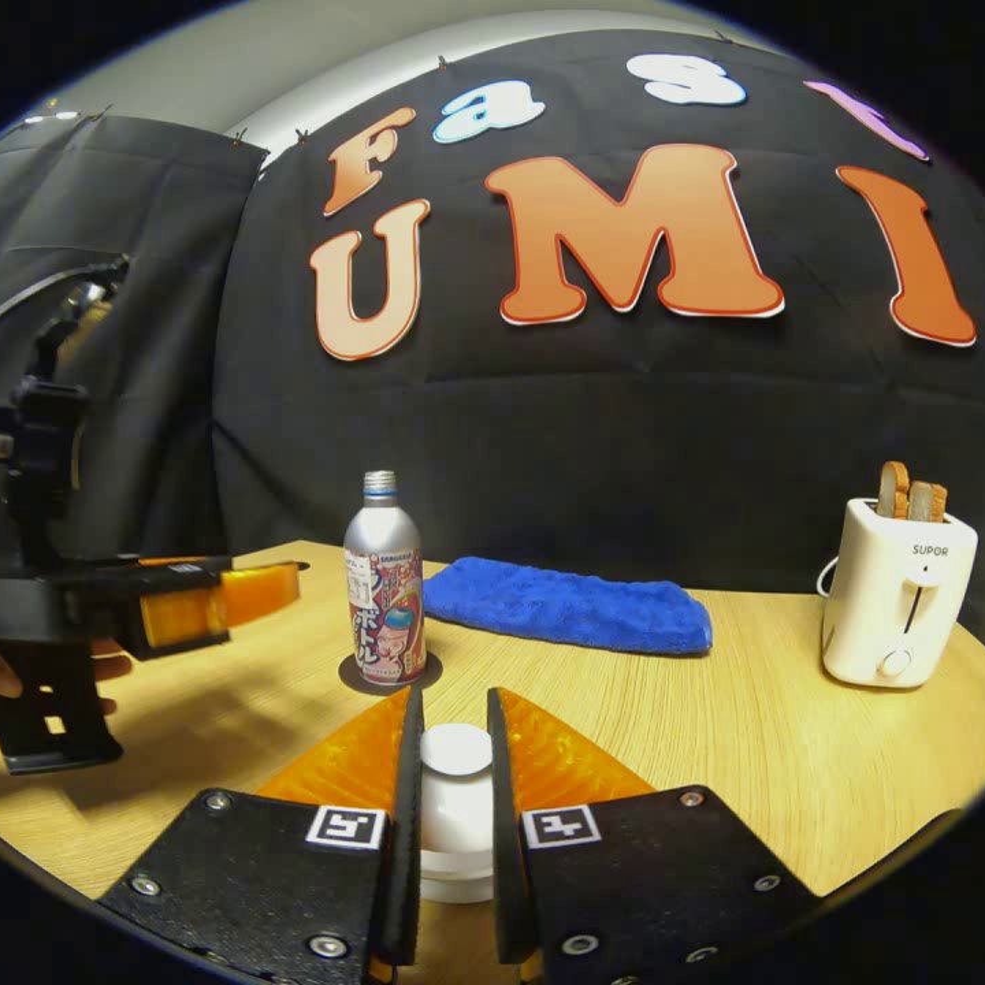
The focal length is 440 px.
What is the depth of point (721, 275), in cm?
34.5
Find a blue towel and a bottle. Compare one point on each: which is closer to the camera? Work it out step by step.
Blue towel: at (516, 599), depth ≈ 48.2 cm
Bottle: at (382, 542), depth ≈ 30.0 cm
Compare the depths: 30.0 < 48.2
Answer: bottle
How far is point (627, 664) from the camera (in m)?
0.34
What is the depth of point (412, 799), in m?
0.08
